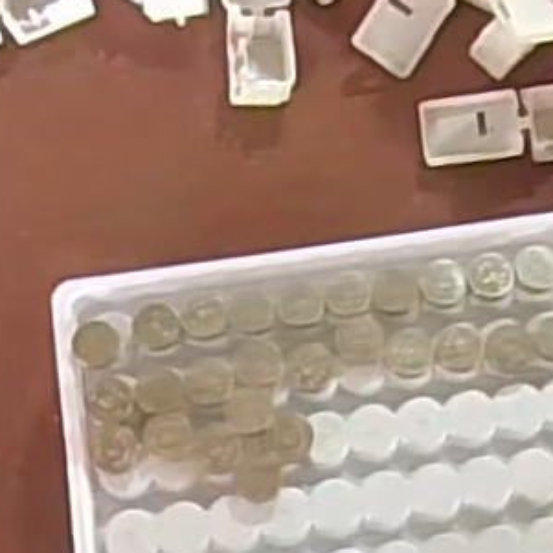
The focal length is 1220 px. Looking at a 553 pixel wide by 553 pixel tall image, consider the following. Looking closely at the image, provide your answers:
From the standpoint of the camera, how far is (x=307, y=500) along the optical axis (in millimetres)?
280

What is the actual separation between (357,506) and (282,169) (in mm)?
106

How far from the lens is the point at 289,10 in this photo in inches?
13.82

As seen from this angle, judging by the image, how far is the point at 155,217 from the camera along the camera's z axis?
339 mm

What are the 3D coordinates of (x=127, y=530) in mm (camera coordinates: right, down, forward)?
(-34, 58, 279)

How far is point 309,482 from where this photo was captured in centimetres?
28.2

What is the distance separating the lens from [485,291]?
293 mm

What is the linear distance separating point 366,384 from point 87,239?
0.095 metres

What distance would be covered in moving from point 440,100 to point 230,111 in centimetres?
6.0

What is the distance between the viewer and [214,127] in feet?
1.141

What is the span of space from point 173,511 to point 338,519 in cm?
3.8

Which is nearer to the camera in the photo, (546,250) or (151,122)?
(546,250)

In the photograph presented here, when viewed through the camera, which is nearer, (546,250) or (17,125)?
(546,250)

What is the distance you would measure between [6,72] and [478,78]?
13.8cm

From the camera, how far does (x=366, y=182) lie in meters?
0.342

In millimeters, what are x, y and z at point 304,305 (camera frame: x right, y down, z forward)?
(7, 7, 291)

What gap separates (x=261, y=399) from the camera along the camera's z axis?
0.283 m

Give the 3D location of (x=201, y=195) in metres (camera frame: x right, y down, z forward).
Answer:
(-0.021, -0.023, 0.341)

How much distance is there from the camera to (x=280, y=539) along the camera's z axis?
27.8 centimetres

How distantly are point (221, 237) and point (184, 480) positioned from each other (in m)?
0.080

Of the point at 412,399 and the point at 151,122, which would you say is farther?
the point at 151,122
